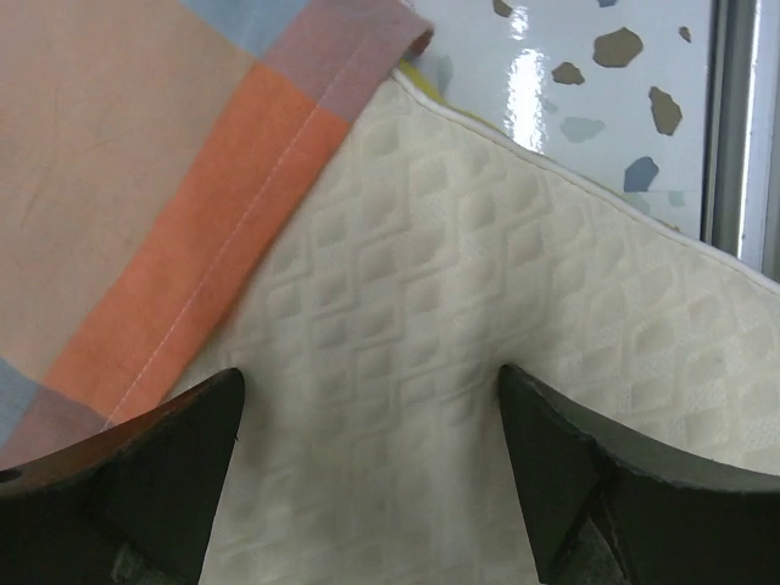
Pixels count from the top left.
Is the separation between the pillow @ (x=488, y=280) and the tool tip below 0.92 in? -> No
